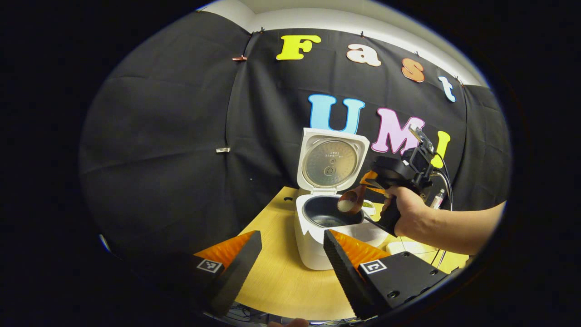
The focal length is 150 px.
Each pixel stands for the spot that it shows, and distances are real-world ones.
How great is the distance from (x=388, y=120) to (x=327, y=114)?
15.15 inches

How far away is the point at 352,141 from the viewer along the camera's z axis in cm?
43.8

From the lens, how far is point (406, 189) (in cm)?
19.4

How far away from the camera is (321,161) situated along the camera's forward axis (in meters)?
0.487

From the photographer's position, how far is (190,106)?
0.548 meters

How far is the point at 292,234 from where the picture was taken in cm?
50.1

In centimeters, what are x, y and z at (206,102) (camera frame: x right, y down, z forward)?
(-47.0, -40.3, 63.7)

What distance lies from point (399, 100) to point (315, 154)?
0.751m

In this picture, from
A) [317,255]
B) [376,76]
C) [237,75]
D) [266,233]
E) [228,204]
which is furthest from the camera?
[228,204]

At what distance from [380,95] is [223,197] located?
1.295 meters

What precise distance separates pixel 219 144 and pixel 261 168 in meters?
0.331

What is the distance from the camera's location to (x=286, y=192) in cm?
88.7

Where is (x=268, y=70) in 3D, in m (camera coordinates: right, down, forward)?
(-0.153, -0.721, 0.755)

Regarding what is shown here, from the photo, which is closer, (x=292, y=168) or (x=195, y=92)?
(x=195, y=92)

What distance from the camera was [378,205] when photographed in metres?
0.734

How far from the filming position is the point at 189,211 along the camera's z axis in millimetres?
652

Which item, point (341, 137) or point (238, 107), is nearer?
point (341, 137)

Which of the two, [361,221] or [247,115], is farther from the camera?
[247,115]

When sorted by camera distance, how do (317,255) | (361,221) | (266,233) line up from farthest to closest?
(266,233) → (361,221) → (317,255)

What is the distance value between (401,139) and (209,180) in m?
1.225

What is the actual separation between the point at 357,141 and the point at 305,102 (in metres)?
0.505

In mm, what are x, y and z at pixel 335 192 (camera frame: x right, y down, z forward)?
(178, 119, 553)

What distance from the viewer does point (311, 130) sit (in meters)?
0.425
